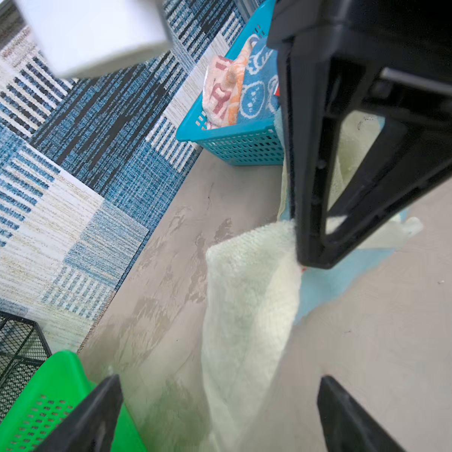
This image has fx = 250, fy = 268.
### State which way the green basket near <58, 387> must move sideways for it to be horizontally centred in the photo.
Right.

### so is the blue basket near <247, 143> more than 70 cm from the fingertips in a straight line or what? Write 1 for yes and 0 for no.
0

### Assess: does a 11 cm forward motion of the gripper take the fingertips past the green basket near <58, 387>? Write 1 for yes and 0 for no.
0

